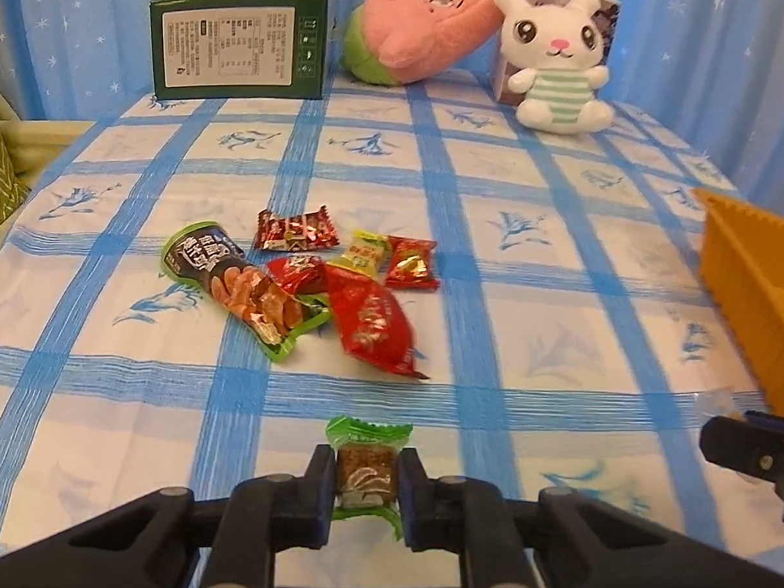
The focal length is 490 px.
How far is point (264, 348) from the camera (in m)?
0.25
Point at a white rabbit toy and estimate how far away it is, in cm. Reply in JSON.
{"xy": [556, 42], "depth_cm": 43.9}
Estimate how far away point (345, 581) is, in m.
0.18
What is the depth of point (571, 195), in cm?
40.8
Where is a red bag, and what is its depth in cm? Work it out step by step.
Position in the image: (376, 332)
Opposite edges: (339, 333), (402, 313)
Span in pixels = sqrt((402 - 339)^2 + (333 - 313)^2) = 66 px
Real span ≈ 3.3 cm
Distance from the camera = focal length * real span / span in pixels = 490 * 3.3 / 66 = 24.5 cm
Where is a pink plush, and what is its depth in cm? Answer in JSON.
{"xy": [415, 34], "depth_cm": 49.0}
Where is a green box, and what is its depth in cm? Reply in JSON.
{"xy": [221, 39], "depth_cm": 44.9}
